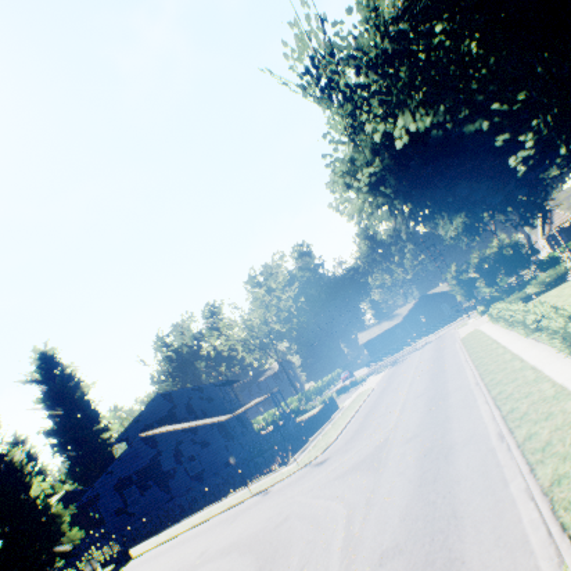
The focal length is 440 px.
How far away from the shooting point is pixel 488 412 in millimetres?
13899

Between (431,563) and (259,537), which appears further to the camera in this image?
(259,537)

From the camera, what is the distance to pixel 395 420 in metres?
20.9

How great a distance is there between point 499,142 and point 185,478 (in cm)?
3162

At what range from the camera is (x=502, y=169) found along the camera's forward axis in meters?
16.3

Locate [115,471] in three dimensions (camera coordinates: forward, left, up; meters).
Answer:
(34.75, 13.01, -14.63)

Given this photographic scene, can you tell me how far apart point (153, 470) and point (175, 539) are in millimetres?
11791

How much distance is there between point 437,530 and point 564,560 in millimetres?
3152

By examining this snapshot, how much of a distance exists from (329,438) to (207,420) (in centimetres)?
1477

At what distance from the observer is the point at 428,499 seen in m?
10.00

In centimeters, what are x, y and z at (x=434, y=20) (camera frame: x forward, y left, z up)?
(1337, -446, 775)

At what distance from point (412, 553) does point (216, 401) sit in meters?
39.0

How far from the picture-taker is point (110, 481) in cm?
3460

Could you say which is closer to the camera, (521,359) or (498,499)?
(498,499)

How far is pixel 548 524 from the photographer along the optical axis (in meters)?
6.35

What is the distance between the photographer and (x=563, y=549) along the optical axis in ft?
18.4

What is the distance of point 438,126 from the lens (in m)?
19.5

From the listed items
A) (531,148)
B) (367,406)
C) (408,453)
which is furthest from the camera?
(367,406)

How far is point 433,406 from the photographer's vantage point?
19.2 meters

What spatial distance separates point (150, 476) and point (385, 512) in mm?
28622

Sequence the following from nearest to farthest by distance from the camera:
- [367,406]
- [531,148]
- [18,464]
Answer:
[531,148]
[367,406]
[18,464]

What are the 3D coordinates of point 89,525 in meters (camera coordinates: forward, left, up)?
(51.33, 22.35, -27.92)

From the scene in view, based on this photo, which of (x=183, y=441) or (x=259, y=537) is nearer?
(x=259, y=537)
